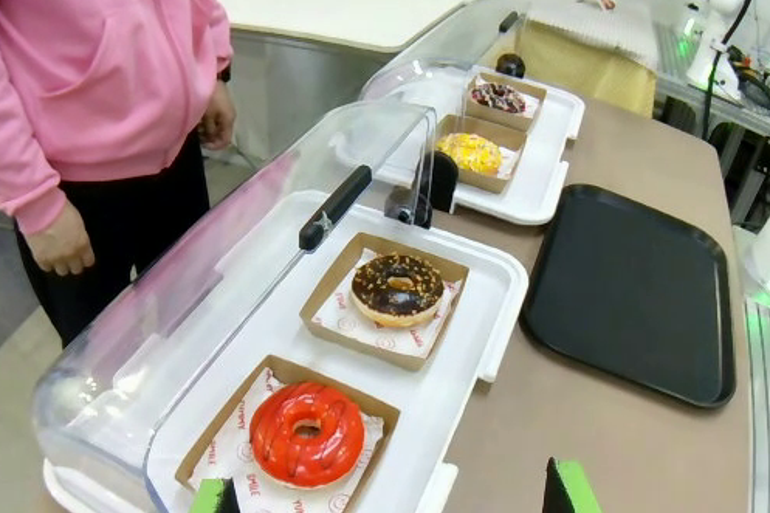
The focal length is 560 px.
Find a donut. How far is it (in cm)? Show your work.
Position in the image: (305, 430)
Endpoints: (250, 435), (364, 435)
Span in the image = 364 - 250 = 114 px
Actual span: about 9.3 cm
Depth = focal length * actual span / span in the image = 560 * 9.3 / 114 = 45.7 cm
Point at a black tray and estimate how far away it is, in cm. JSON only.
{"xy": [629, 296], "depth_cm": 61.7}
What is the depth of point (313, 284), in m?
0.595
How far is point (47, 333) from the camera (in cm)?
162.5
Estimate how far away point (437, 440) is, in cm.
47.3
